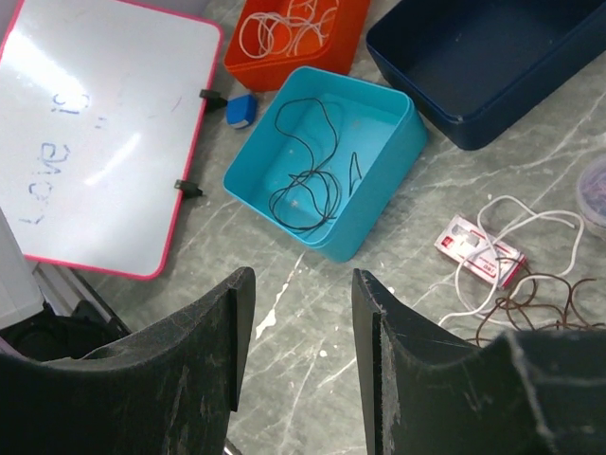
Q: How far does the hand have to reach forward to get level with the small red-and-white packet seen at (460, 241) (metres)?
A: 0.150 m forward.
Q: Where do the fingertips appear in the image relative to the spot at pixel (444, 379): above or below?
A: The fingertips appear above the spot at pixel (444, 379) in the image.
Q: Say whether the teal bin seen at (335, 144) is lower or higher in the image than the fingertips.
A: The teal bin seen at (335, 144) is higher in the image.
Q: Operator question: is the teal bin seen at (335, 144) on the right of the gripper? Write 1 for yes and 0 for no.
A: 1
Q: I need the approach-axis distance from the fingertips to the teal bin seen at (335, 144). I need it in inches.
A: About 12.6 in, forward only.
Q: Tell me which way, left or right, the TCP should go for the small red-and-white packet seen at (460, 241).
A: It's right for the small red-and-white packet seen at (460, 241).
